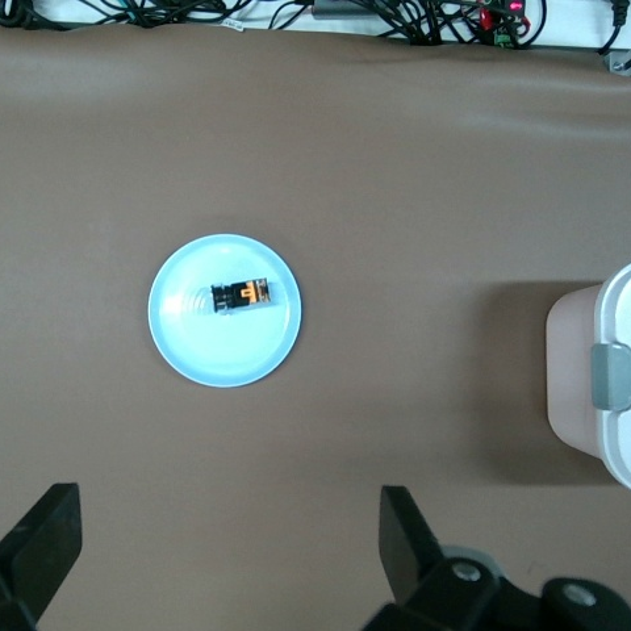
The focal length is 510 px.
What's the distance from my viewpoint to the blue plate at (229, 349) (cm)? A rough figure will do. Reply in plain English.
The camera sees the blue plate at (229, 349) at a depth of 63 cm.

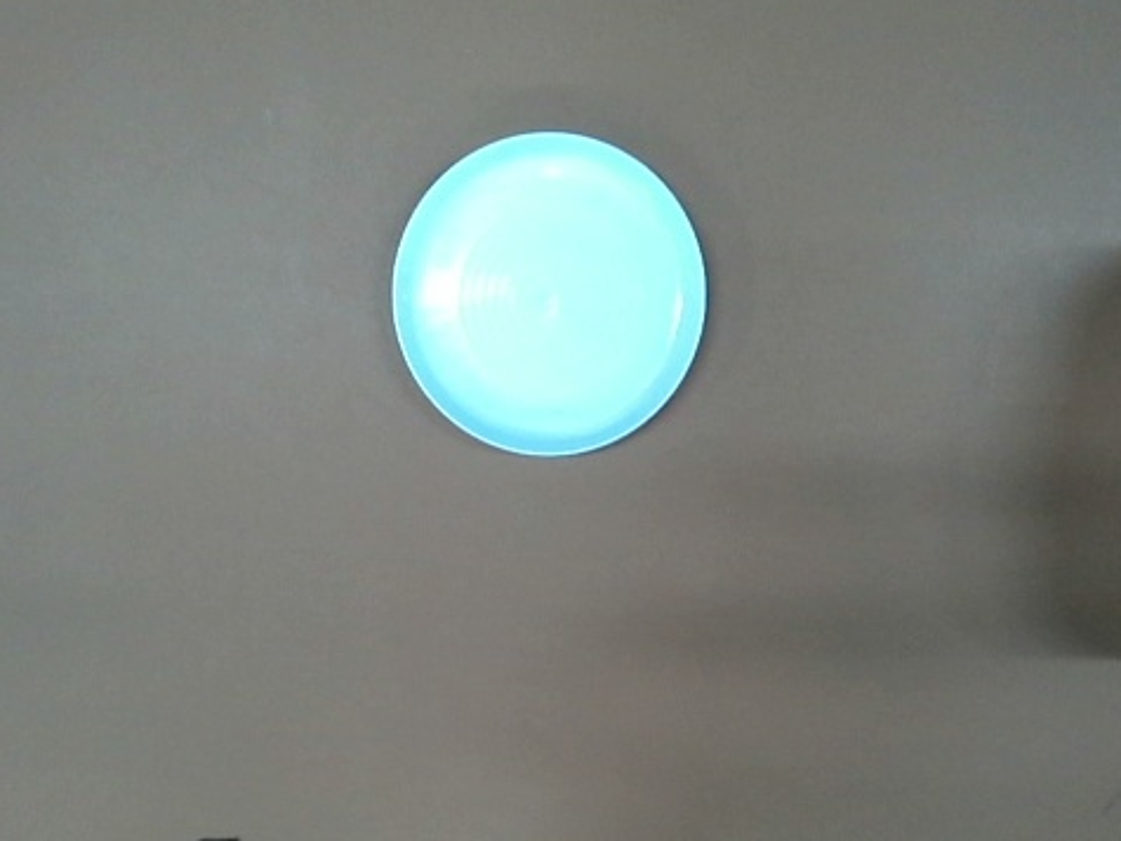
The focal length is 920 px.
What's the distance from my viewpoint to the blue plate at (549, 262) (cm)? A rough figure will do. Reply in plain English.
The camera sees the blue plate at (549, 262) at a depth of 55 cm.

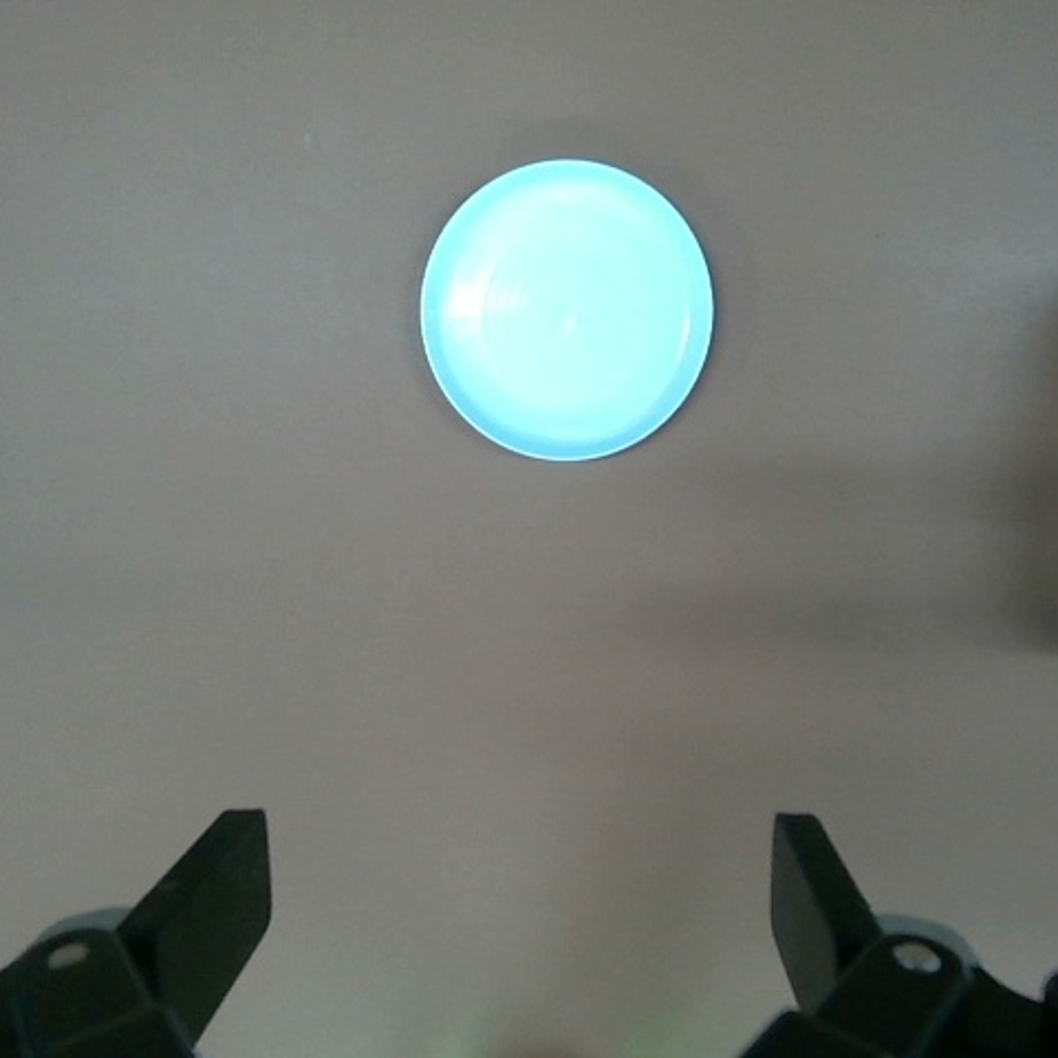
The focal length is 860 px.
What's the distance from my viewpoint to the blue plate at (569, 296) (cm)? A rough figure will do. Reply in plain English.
The camera sees the blue plate at (569, 296) at a depth of 55 cm.

